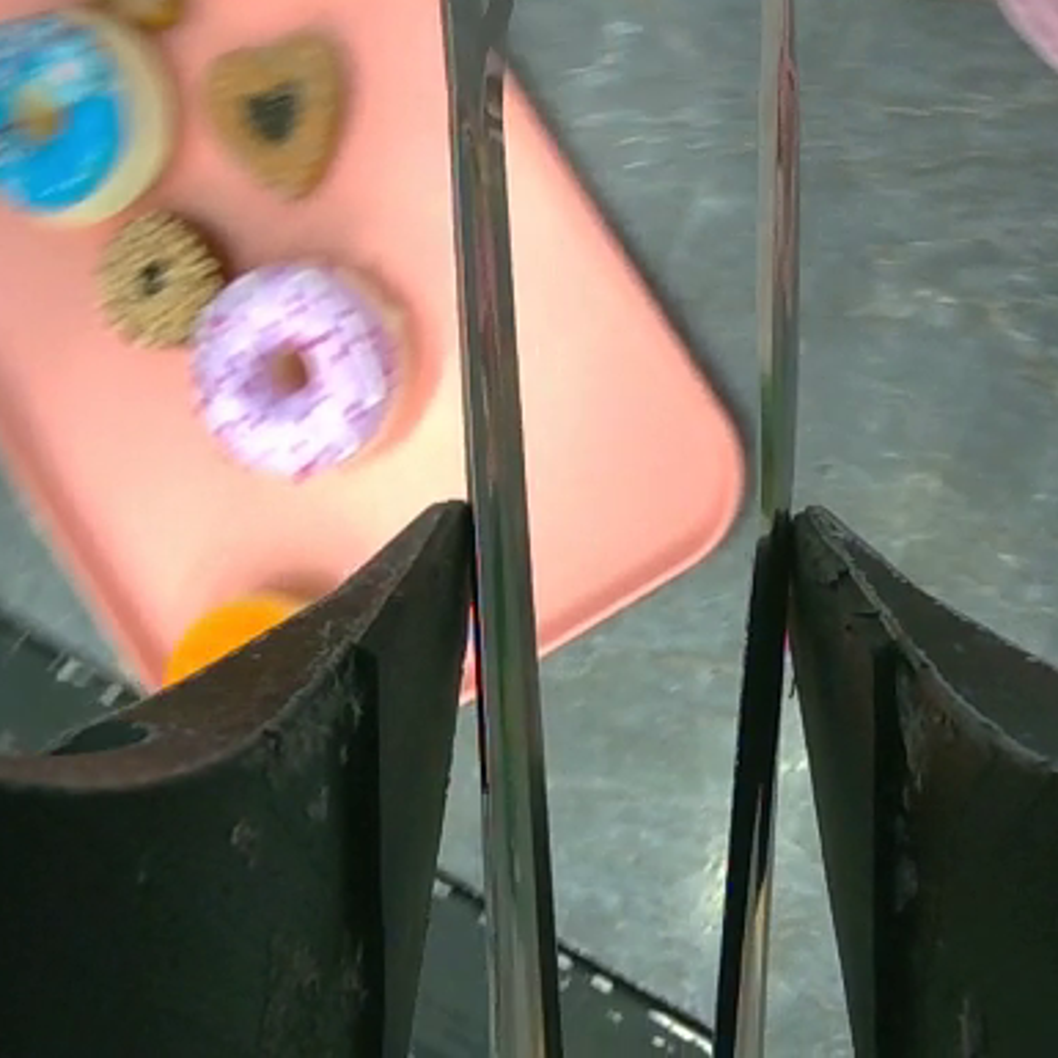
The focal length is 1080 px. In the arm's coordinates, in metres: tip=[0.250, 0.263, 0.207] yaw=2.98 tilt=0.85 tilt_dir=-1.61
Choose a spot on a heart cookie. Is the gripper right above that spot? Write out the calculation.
Heart cookie: at (276, 97)
Spot straight below the gripper: (717, 433)
Error right in the picture ~ -0.141 m
Error up in the picture ~ 0.110 m
Picture right, in the arm's axes = (cos(yaw), sin(yaw)) = (cos(2.98), sin(2.98)) = (-0.987, 0.161)
Picture up, in the arm's axes = (-sin(yaw), cos(yaw)) = (-0.161, -0.987)
Move = error right * picture right + error up * picture up = -0.141 * (-0.987, 0.161) + 0.110 * (-0.161, -0.987) = (0.121, -0.131) m
Target = tip + move = (0.250, 0.263) + (0.121, -0.131) = (0.371, 0.132) m
Length of the move = sqrt(0.121**2 + (-0.131)**2) = 0.178 m
Lined up (within 0.02 m)? 0.178 >= 0.02, so no
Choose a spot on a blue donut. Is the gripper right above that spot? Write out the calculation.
Blue donut: at (50, 61)
Spot straight below the gripper: (717, 433)
Error right in the picture ~ -0.206 m
Error up in the picture ~ 0.118 m
Picture right, in the arm's axes = (cos(yaw), sin(yaw)) = (cos(2.98), sin(2.98)) = (-0.987, 0.161)
Picture up, in the arm's axes = (-sin(yaw), cos(yaw)) = (-0.161, -0.987)
Move = error right * picture right + error up * picture up = -0.206 * (-0.987, 0.161) + 0.118 * (-0.161, -0.987) = (0.184, -0.150) m
Target = tip + move = (0.250, 0.263) + (0.184, -0.150) = (0.434, 0.113) m
Length of the move = sqrt(0.184**2 + (-0.150)**2) = 0.237 m
Lined up (within 0.02 m)? 0.237 >= 0.02, so no
